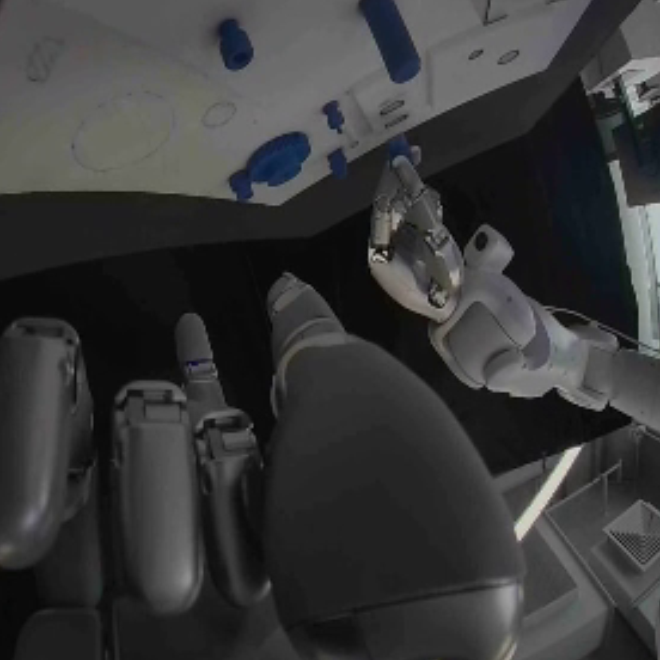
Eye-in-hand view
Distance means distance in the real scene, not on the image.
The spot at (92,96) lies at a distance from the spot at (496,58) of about 31.1 centimeters.
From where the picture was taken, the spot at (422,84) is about 26.0 centimeters away.
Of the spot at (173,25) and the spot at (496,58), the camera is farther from the spot at (496,58).
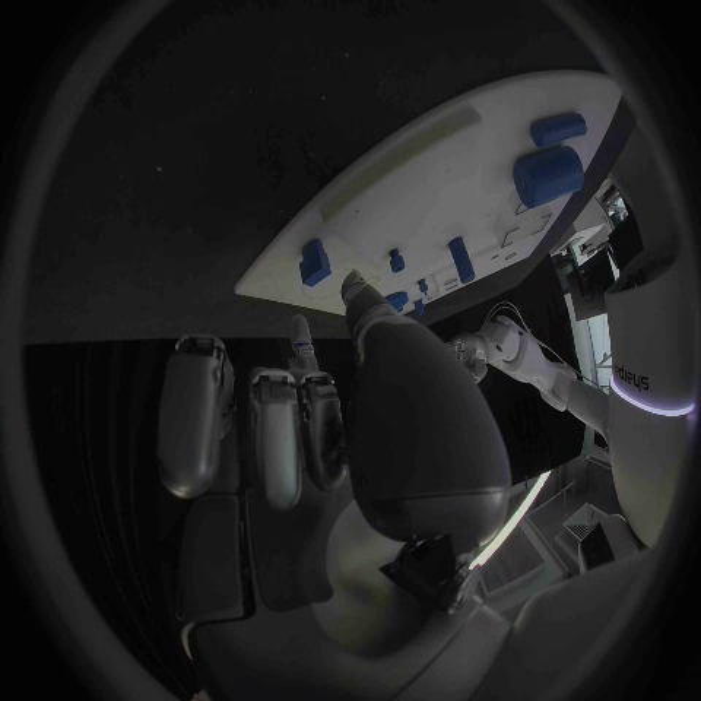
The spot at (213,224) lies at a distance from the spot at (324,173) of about 8.0 centimeters.
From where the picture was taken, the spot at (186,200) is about 8.1 centimeters away.
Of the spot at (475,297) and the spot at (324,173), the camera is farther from the spot at (475,297).
